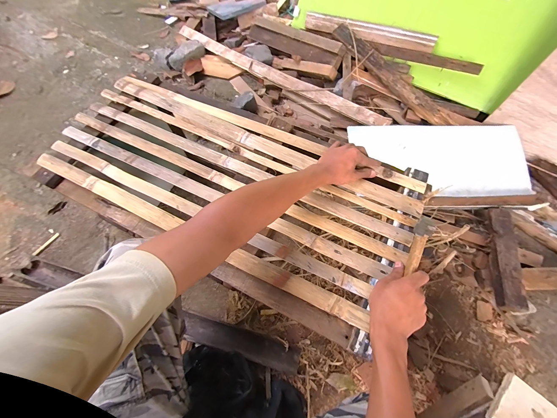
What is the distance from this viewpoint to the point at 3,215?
0.905 m

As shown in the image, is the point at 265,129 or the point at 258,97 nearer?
the point at 265,129

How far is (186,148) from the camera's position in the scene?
581 mm

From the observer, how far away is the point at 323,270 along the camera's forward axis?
44.6 cm

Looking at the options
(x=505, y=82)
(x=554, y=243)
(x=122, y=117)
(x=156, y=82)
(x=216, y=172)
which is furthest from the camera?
(x=505, y=82)

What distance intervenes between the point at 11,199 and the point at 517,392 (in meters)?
1.623

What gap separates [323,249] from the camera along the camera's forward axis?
0.458 metres

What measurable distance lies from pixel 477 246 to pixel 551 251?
245 mm

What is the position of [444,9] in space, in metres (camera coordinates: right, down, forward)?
(0.638, -0.767, 0.913)

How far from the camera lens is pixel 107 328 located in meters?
0.202

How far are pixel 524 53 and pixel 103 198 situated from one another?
54.81 inches

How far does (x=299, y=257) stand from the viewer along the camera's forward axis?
1.496 feet

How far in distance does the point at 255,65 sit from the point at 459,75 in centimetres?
85.5

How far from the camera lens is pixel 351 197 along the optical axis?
20.01 inches

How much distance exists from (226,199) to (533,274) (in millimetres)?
962

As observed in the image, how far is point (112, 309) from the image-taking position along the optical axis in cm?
20.7

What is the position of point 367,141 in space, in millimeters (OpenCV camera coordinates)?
(323, -246, 862)

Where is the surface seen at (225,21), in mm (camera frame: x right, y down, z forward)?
(-285, -1015, 1283)

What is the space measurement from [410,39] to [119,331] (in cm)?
123.7

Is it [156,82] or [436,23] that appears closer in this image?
[156,82]

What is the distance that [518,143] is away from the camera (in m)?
0.844

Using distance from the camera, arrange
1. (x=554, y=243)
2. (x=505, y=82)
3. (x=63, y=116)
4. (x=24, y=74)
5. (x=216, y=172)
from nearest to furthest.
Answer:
(x=216, y=172)
(x=554, y=243)
(x=505, y=82)
(x=63, y=116)
(x=24, y=74)

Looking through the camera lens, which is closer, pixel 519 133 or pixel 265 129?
pixel 265 129
